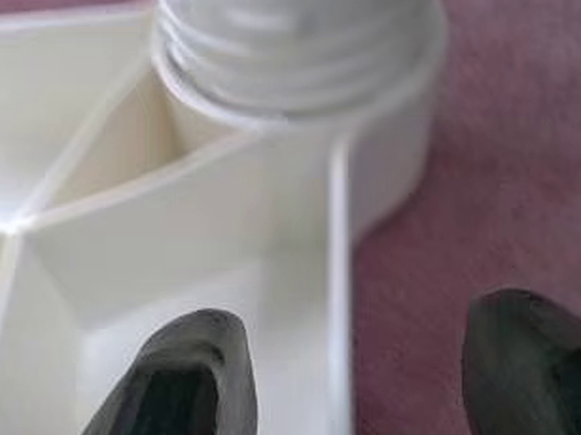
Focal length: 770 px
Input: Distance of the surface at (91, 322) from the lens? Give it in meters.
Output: 0.172 meters
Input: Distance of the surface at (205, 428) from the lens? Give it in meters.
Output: 0.067 meters
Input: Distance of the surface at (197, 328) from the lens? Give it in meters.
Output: 0.082 meters
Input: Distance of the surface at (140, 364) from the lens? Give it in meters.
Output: 0.074 meters
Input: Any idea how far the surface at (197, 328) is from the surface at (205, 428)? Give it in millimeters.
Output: 17 millimeters
